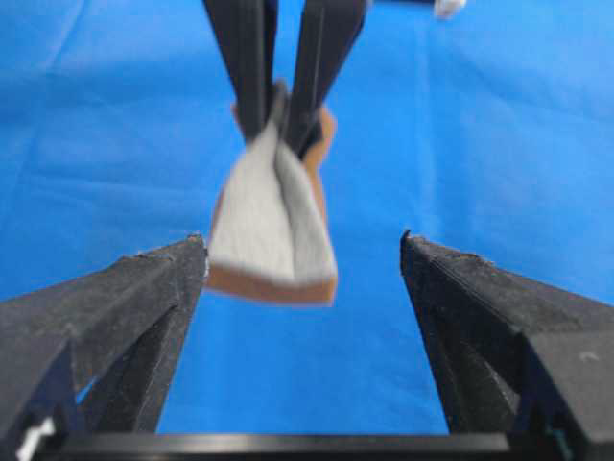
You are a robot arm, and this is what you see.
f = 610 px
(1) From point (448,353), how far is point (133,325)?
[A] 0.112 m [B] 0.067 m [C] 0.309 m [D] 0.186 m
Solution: [B] 0.067 m
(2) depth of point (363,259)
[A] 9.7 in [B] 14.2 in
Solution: [B] 14.2 in
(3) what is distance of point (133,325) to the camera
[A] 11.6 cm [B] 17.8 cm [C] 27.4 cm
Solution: [A] 11.6 cm
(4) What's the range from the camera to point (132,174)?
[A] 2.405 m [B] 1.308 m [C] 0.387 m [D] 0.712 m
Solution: [C] 0.387 m
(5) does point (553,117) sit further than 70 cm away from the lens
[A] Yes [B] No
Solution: [B] No
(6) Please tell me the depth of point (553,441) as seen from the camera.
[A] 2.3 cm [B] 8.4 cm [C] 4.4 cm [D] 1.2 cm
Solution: [B] 8.4 cm
